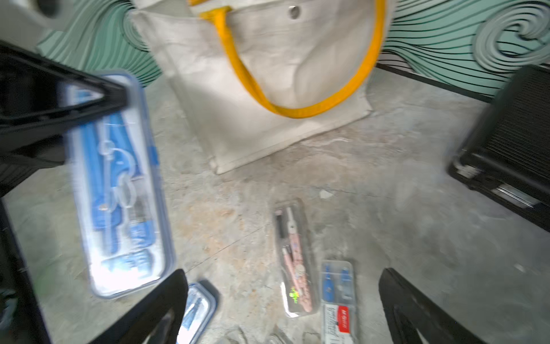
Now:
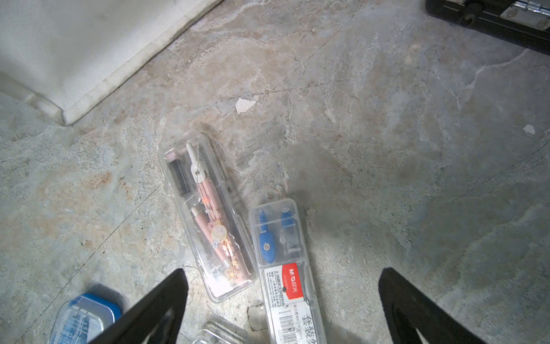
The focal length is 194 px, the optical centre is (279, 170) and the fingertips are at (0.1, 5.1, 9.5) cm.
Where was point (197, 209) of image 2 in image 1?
[287, 250]
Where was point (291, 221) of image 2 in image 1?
[347, 277]
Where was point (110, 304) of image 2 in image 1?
[212, 296]
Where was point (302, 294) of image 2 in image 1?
[349, 331]
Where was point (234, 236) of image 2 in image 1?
[308, 275]
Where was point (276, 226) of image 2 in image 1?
[336, 277]
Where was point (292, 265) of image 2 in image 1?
[345, 307]
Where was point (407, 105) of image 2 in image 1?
[432, 226]
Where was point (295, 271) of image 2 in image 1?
[346, 313]
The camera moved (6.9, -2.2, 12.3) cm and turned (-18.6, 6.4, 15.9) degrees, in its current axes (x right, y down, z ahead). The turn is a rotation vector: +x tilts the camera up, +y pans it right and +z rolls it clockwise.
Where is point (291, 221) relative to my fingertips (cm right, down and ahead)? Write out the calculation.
Same point in image 1: (347, 277)
Lens distortion: small
With the camera's turn undone = (347, 277) rotated by (18.6, -6.4, -15.9) degrees = (333, 187)
Shift in x = 333 - 291 = 42 px
Pixels from centre = 333 - 279 = 54 px
Depth = (focal length * move right - pixels from centre * move ahead) / shift = (194 * 6.9 - 54 * 12.3) / 42 = (1338.6 - 664.2) / 42 = 674.4 / 42 = 16.1 cm
Right of the camera: about 1.0 cm
Down from the camera: about 4.0 cm
From the fingertips = (right, down, depth) - fingertips = (1.0, 4.0, 16.1) - (0.1, 5.1, 9.5) = (0.9, -1.1, 6.6) cm
Is that point where the fingertips would close? no
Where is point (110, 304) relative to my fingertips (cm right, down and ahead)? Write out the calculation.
Same point in image 1: (212, 296)
Lens distortion: small
With the camera's turn undone = (212, 296) rotated by (18.6, -6.4, -15.9) degrees = (224, 237)
Shift in x = 224 - 110 = 114 px
Pixels from centre = 224 - 279 = -55 px
Depth = (focal length * move right - pixels from centre * move ahead) / shift = (194 * 6.9 - (-55) * 12.3) / 114 = (1338.6 - (-676.5)) / 114 = 2015.1 / 114 = 17.7 cm
Right of the camera: about -15.5 cm
Down from the camera: about 11.5 cm
From the fingertips = (right, down, depth) - fingertips = (-15.5, 11.5, 17.7) - (0.1, 5.1, 9.5) = (-15.6, 6.4, 8.2) cm
Is that point where the fingertips would close? no
